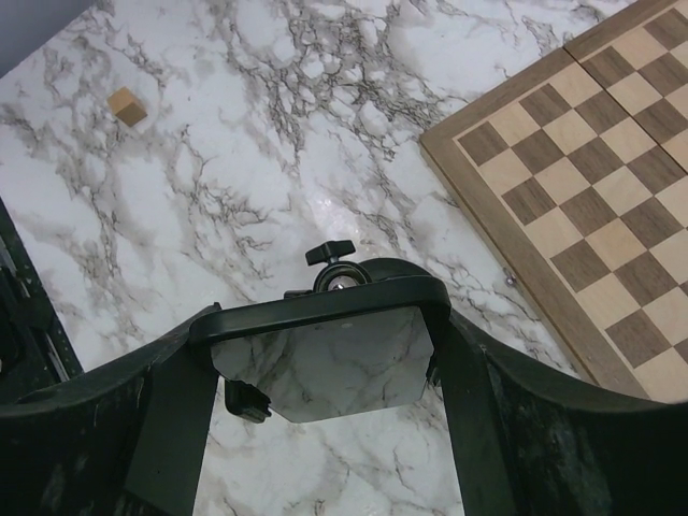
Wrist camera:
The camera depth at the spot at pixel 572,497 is 6.2cm.
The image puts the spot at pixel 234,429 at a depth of 35.4cm.
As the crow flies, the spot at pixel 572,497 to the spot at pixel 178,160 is 45.0cm.
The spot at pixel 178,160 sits 43.6cm from the camera.
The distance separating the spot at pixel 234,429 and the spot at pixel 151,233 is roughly 20.8cm.
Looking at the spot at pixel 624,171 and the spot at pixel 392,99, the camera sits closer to the spot at pixel 624,171.
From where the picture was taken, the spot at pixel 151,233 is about 42.1cm away.
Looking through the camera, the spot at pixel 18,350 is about 41.8cm away.
